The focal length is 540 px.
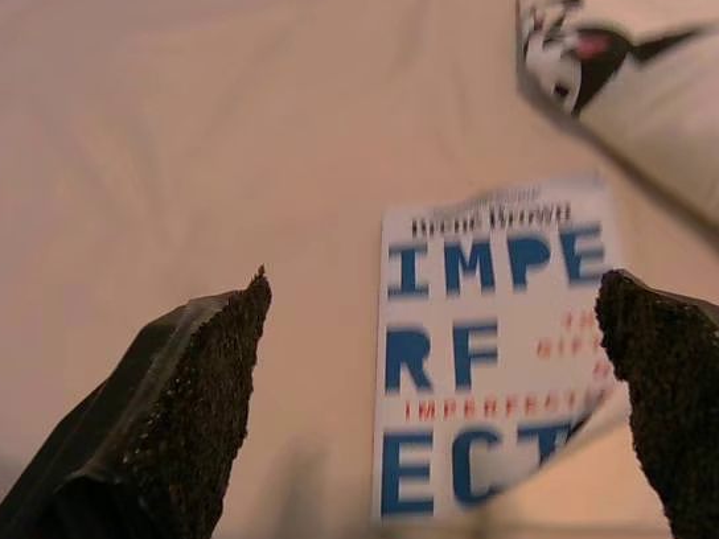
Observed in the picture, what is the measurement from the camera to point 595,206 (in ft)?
1.127

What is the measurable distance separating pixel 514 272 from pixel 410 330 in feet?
0.241

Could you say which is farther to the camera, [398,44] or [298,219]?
[398,44]

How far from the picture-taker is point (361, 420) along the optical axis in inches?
11.06

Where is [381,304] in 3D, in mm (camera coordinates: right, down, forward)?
(13, 21, 317)

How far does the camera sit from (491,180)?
1.234 feet

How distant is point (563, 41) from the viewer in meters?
0.387

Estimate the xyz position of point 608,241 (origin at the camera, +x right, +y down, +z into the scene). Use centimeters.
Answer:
(15.3, -1.7, 32.5)

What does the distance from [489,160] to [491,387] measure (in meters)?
0.180

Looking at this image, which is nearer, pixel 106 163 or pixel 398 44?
pixel 106 163

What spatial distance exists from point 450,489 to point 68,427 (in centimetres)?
22.2

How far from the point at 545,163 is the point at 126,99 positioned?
349 millimetres

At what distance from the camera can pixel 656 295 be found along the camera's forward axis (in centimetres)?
8.7

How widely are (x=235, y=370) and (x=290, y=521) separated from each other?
7.68 inches

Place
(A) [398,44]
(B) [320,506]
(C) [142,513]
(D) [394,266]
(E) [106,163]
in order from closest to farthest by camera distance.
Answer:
(C) [142,513]
(B) [320,506]
(D) [394,266]
(E) [106,163]
(A) [398,44]

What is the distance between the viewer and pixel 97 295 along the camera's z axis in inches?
13.51

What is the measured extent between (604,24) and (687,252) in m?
0.189

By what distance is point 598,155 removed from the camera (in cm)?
38.1

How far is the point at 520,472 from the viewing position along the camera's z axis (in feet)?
0.839

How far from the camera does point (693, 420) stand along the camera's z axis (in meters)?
0.074

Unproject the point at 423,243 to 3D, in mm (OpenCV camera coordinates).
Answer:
(41, -16, 340)

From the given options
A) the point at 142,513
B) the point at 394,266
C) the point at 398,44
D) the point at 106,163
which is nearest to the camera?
the point at 142,513

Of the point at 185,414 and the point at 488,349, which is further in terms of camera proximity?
the point at 488,349
